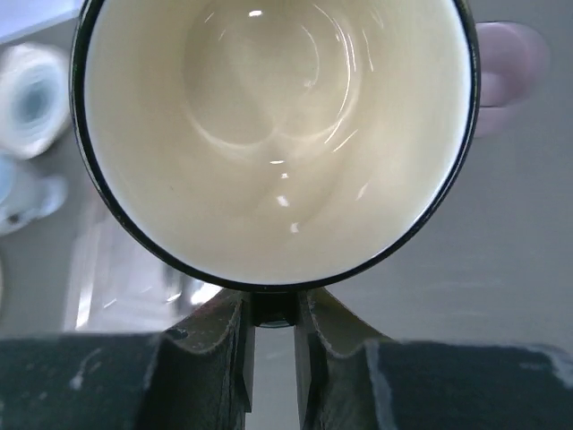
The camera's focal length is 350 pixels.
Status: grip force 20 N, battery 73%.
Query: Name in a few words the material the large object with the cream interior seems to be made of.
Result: Glazed ceramic or enamel
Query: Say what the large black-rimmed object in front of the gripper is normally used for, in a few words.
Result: Holding drinks
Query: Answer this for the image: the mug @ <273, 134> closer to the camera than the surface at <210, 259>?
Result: Nope.
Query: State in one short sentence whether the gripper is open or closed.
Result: The gripper is closed on the rim of the mug.
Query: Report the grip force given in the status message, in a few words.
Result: 20 N
